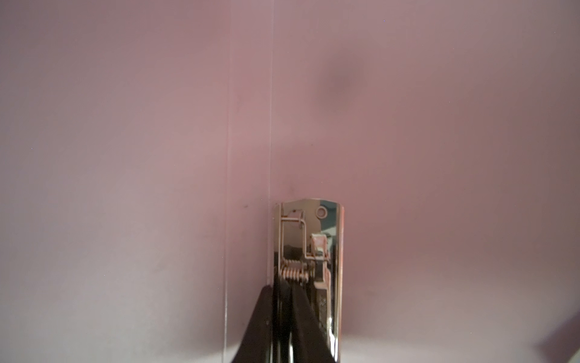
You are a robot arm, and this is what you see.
i need the depth for the spot at [86, 47]
Roughly is fine.

The spot at [86, 47] sits about 101 millimeters away.

Can you measure the spot at [378, 268] to the spot at [502, 207]? Roughly is fine.

About 61 millimeters apart.

Has the spot at [187, 158] got more than 200 millimeters of space between it and the camera? Yes or no?

No.

Please compute the straight-line distance between the spot at [405, 68] and the spot at [86, 47]. Roughly is fine.

Estimated: 155 millimeters.

